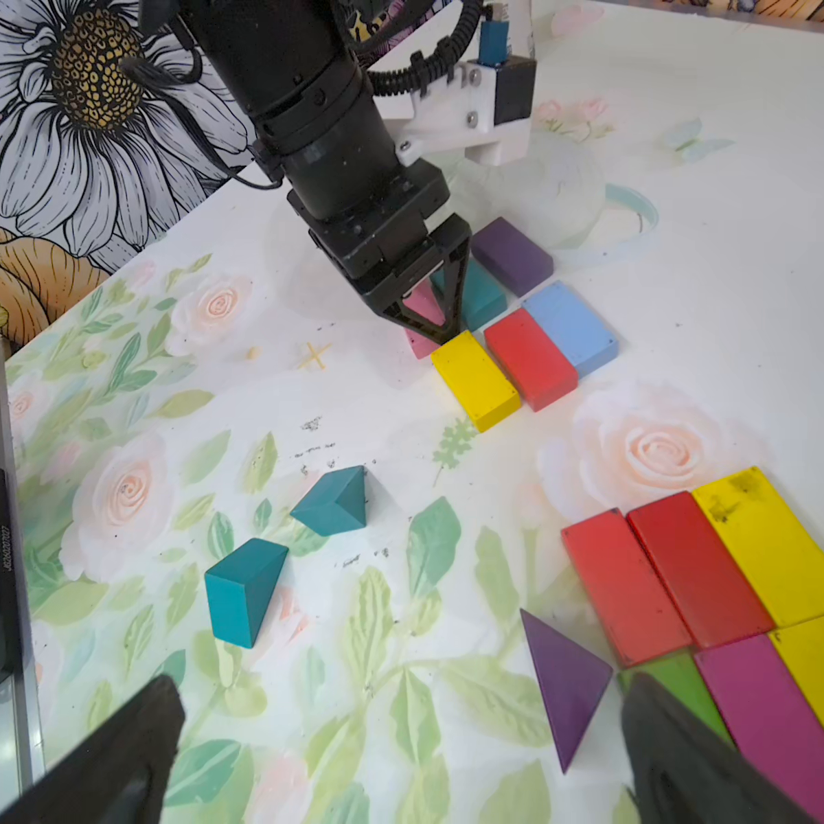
**Question:** Set the gripper width for the teal block seen at column 244, row 576: how wide is it?
**Answer:** 39 millimetres

**Question:** So how far away from us is the pink block seen at column 779, row 736 in this picture?
**Answer:** 167 millimetres

**Question:** The purple triangle seen at column 573, row 676 and the teal block seen at column 244, row 576: which of them is farther from the lens?
**Answer:** the teal block

